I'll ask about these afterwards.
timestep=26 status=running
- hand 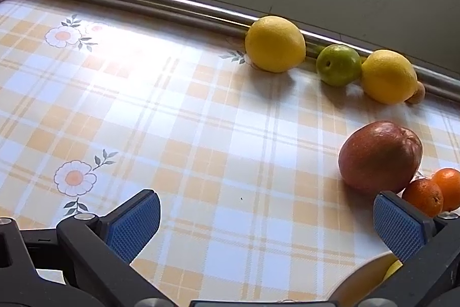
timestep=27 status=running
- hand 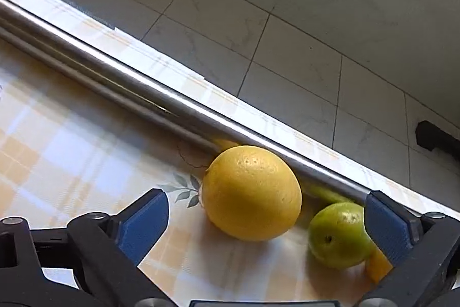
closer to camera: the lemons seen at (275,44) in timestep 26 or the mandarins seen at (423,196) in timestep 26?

mandarins

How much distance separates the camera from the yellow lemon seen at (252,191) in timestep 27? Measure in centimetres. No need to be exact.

21

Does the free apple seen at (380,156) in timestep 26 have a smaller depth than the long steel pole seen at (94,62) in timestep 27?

nope

